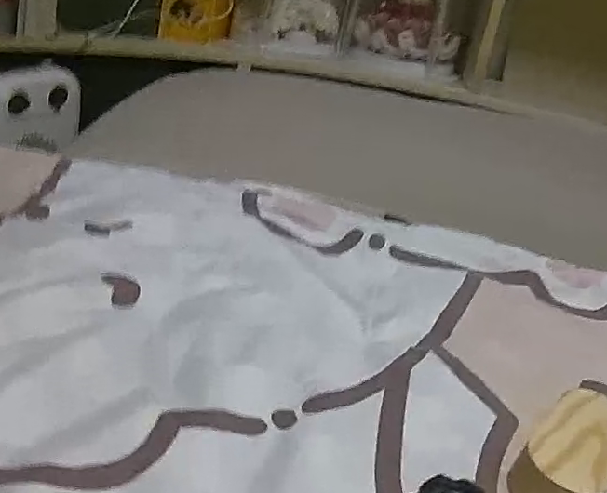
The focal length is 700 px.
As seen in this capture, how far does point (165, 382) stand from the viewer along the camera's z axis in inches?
12.42

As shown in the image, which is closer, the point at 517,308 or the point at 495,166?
the point at 517,308

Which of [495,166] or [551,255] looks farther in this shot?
[495,166]

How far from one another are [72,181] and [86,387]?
0.23m

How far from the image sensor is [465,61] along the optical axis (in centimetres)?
104.7

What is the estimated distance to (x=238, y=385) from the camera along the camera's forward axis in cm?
32.4

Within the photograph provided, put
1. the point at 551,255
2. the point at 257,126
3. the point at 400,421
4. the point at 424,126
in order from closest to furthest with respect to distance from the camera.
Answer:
the point at 400,421, the point at 551,255, the point at 257,126, the point at 424,126

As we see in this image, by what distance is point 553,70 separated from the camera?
3.947 ft

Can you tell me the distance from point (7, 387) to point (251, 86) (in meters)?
0.69

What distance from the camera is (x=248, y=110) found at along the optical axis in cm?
80.1

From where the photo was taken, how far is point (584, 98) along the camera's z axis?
1.20 meters

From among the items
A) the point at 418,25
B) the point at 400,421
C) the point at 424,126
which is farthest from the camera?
the point at 418,25

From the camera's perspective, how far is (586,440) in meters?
0.30

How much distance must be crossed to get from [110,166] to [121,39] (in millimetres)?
612

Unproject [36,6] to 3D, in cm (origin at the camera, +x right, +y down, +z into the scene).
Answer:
(-43.3, -40.8, 103.2)

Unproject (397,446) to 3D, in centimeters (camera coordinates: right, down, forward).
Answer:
(4.2, 8.9, 30.0)

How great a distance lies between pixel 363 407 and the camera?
1.059 feet

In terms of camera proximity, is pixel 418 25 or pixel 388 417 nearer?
pixel 388 417

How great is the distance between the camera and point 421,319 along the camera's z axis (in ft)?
1.34

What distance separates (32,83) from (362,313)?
2.432ft

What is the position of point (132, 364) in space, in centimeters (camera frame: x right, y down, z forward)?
(-8.3, 5.4, 32.5)

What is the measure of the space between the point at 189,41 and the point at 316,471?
3.006 ft

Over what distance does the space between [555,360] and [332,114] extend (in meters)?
0.51
